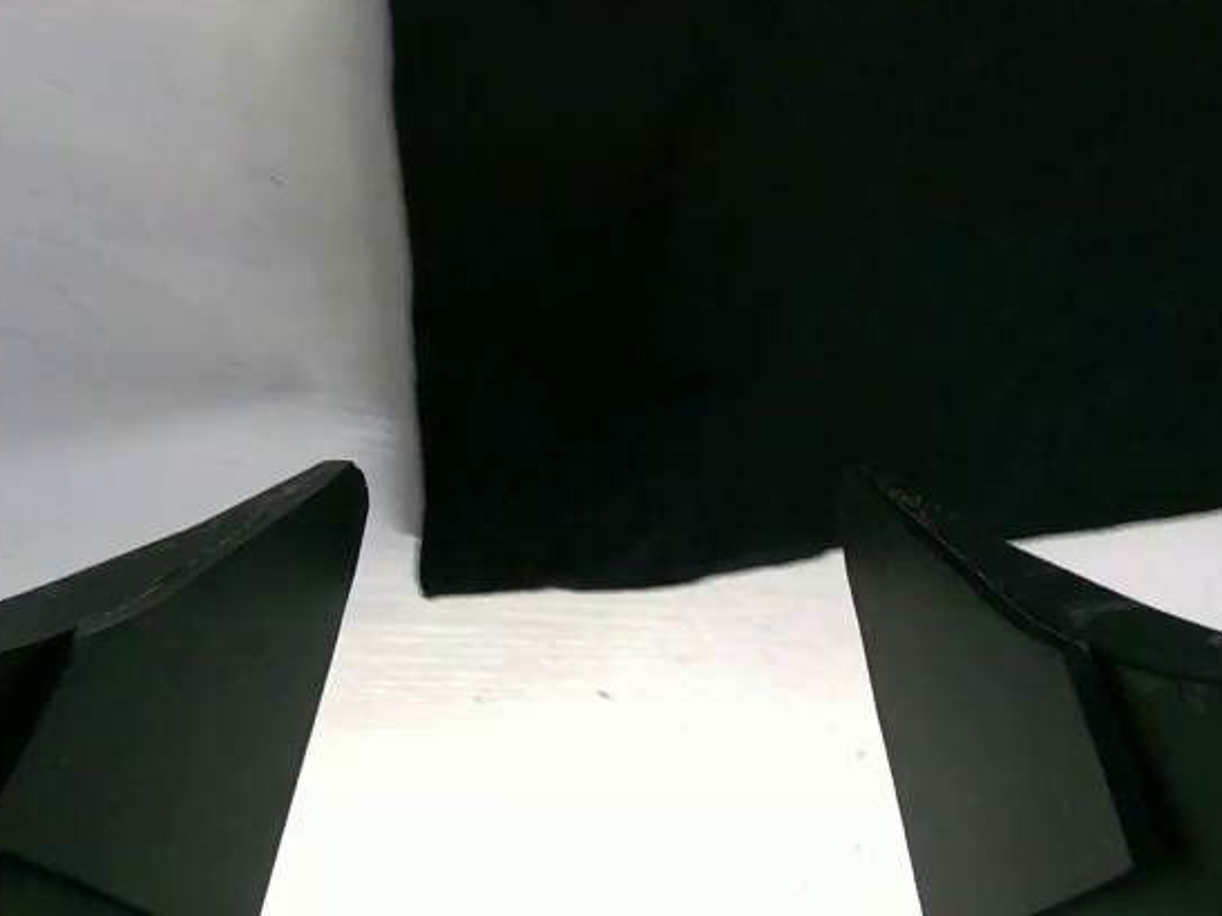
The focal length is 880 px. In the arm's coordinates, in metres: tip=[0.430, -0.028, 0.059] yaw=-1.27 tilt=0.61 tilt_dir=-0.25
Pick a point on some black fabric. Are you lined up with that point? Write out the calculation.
Black fabric: at (930, 166)
Where the gripper would land if lowered straight down: (540, 403)
Error right in the picture ≈ 0.086 m
Error up in the picture ≈ 0.045 m
Picture right, in the arm's axes = (cos(yaw), sin(yaw)) = (cos(-1.27), sin(-1.27)) = (0.296, -0.955)
Picture up, in the arm's axes = (-sin(yaw), cos(yaw)) = (0.955, 0.296)
Move = error right × picture right + error up × picture up = 0.086 × (0.296, -0.955) + 0.045 × (0.955, 0.296) = (0.068, -0.069) m
Goal = tip + move = (0.430, -0.028) + (0.068, -0.069) = (0.498, -0.097) m
Distance to move = √(0.068² + (-0.069)²) = 0.097 m
Lined up (within 0.02 m)? 0.097 ≥ 0.02, so no
